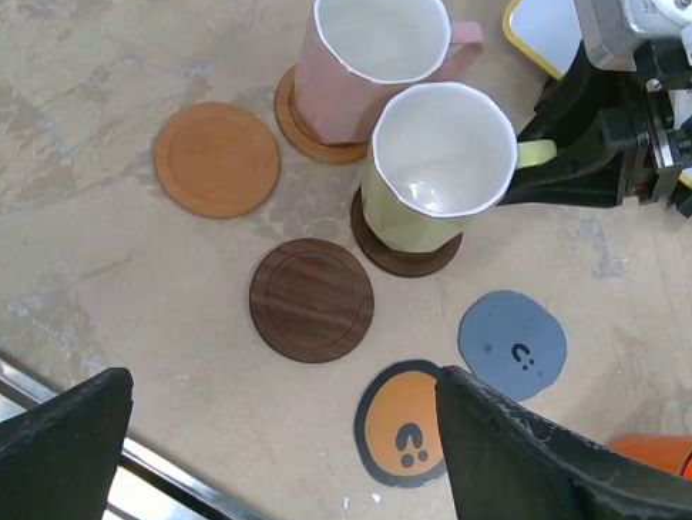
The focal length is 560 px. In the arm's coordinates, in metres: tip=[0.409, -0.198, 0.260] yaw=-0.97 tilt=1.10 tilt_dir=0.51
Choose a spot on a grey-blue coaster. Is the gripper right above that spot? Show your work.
Grey-blue coaster: at (513, 346)
Where the gripper would land: (237, 412)
Error right in the picture ~ 0.209 m
Error up in the picture ~ 0.049 m
Picture right, in the arm's axes = (cos(yaw), sin(yaw)) = (cos(-0.97), sin(-0.97)) = (0.565, -0.825)
Picture up, in the arm's axes = (-sin(yaw), cos(yaw)) = (0.825, 0.565)
Move = error right * picture right + error up * picture up = 0.209 * (0.565, -0.825) + 0.049 * (0.825, 0.565) = (0.159, -0.145) m
New position = tip + move = (0.409, -0.198) + (0.159, -0.145) = (0.568, -0.343) m
Length of the move = sqrt(0.159**2 + (-0.145)**2) = 0.215 m
Lined up (within 0.02 m)? 0.215 >= 0.02, so no
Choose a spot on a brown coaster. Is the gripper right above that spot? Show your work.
Brown coaster: at (311, 289)
Where the gripper would land: (237, 412)
Error right in the picture ~ 0.050 m
Error up in the picture ~ 0.086 m
Picture right, in the arm's axes = (cos(yaw), sin(yaw)) = (cos(-0.97), sin(-0.97)) = (0.565, -0.825)
Picture up, in the arm's axes = (-sin(yaw), cos(yaw)) = (0.825, 0.565)
Move = error right * picture right + error up * picture up = 0.050 * (0.565, -0.825) + 0.086 * (0.825, 0.565) = (0.099, 0.007) m
New position = tip + move = (0.409, -0.198) + (0.099, 0.007) = (0.508, -0.191) m
Length of the move = sqrt(0.099**2 + 0.007**2) = 0.099 m
Lined up (within 0.02 m)? 0.099 >= 0.02, so no
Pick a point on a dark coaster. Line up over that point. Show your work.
Dark coaster: at (402, 264)
Where the gripper would land: (237, 412)
Error right in the picture ~ 0.120 m
Error up in the picture ~ 0.108 m
Picture right, in the arm's axes = (cos(yaw), sin(yaw)) = (cos(-0.97), sin(-0.97)) = (0.565, -0.825)
Picture up, in the arm's axes = (-sin(yaw), cos(yaw)) = (0.825, 0.565)
Move = error right * picture right + error up * picture up = 0.120 * (0.565, -0.825) + 0.108 * (0.825, 0.565) = (0.157, -0.038) m
New position = tip + move = (0.409, -0.198) + (0.157, -0.038) = (0.566, -0.236) m
Length of the move = sqrt(0.157**2 + (-0.038)**2) = 0.162 m
Lined up before moving (within 0.02 m)? 0.162 >= 0.02, so no
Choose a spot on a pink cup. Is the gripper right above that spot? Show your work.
Pink cup: at (380, 32)
Where the gripper would land: (237, 412)
Error right in the picture ~ 0.085 m
Error up in the picture ~ 0.247 m
Picture right, in the arm's axes = (cos(yaw), sin(yaw)) = (cos(-0.97), sin(-0.97)) = (0.565, -0.825)
Picture up, in the arm's axes = (-sin(yaw), cos(yaw)) = (0.825, 0.565)
Move = error right * picture right + error up * picture up = 0.085 * (0.565, -0.825) + 0.247 * (0.825, 0.565) = (0.252, 0.069) m
New position = tip + move = (0.409, -0.198) + (0.252, 0.069) = (0.661, -0.129) m
Length of the move = sqrt(0.252**2 + 0.069**2) = 0.261 m
Lined up (within 0.02 m)? 0.261 >= 0.02, so no
